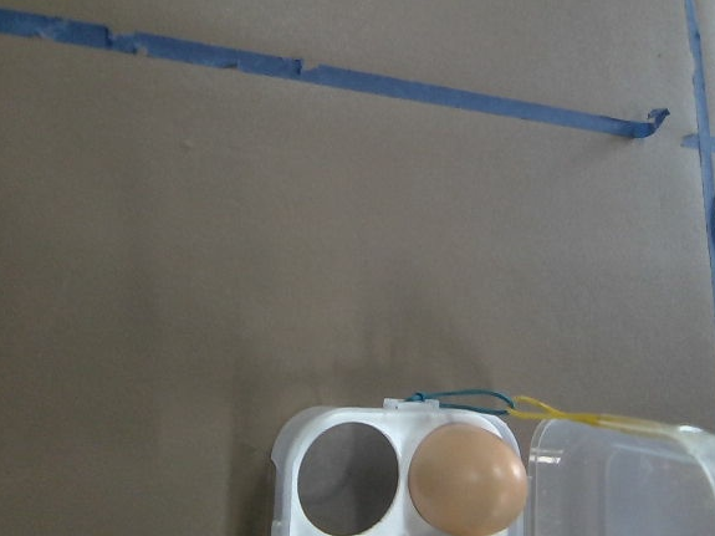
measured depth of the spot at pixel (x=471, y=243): 29cm
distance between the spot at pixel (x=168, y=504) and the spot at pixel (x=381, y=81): 21cm
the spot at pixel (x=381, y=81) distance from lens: 29cm
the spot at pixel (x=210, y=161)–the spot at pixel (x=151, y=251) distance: 5cm
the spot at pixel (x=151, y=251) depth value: 24cm
